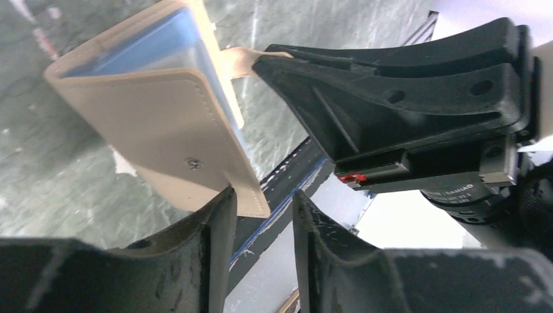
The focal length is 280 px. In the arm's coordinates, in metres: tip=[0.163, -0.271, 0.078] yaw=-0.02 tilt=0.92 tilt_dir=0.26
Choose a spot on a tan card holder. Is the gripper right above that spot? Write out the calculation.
Tan card holder: pixel (185, 138)
Where the gripper would land: (177, 140)
Offset right in the image ~ -0.024 m, ignoring height (the point only appears right of the landing spot because of the viewpoint)
Offset up in the image ~ 0.036 m
Image right, in the arm's axes = (cos(yaw), sin(yaw)) = (cos(-0.02), sin(-0.02)) = (1.000, -0.020)
Image up, in the arm's axes = (-sin(yaw), cos(yaw)) = (0.020, 1.000)
Move = offset right * image right + offset up * image up = -0.024 * (1.000, -0.020) + 0.036 * (0.020, 1.000) = (-0.023, 0.036) m
New position = tip + move = (0.163, -0.271) + (-0.023, 0.036) = (0.140, -0.235) m
Length of the move = sqrt((-0.023)**2 + 0.036**2) = 0.043 m
Lined up (within 0.02 m)? 0.043 >= 0.02, so no
